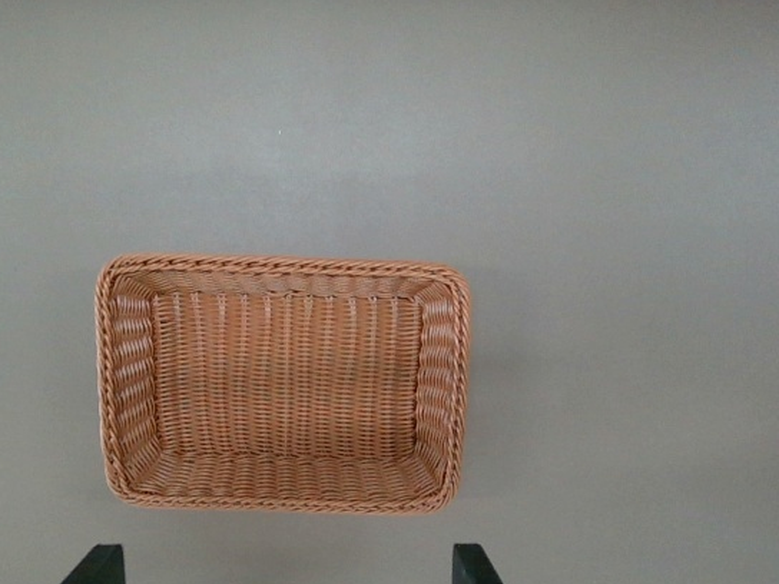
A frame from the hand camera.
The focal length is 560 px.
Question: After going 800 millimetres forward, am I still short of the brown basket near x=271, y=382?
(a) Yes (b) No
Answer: b

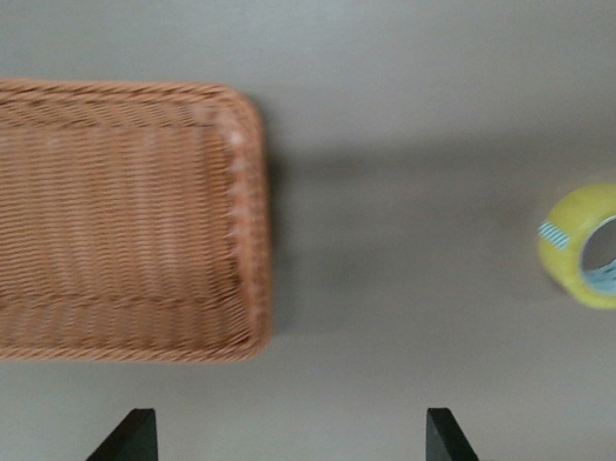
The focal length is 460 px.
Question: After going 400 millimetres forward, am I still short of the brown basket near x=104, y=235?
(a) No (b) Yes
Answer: a

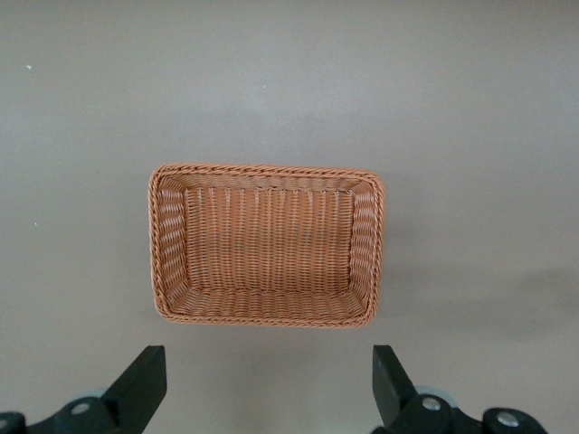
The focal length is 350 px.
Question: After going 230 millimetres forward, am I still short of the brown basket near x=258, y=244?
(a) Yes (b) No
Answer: a

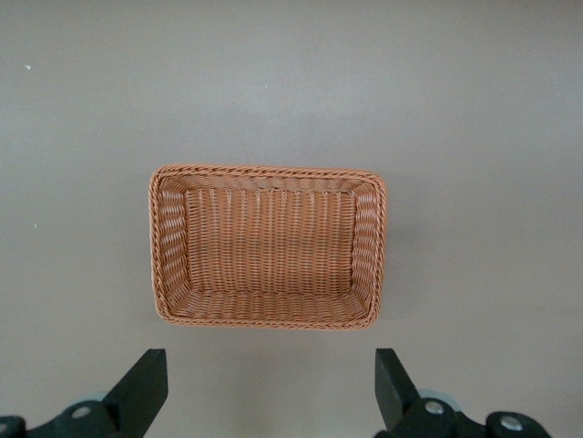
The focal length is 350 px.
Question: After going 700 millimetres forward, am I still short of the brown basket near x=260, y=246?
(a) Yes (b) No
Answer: b

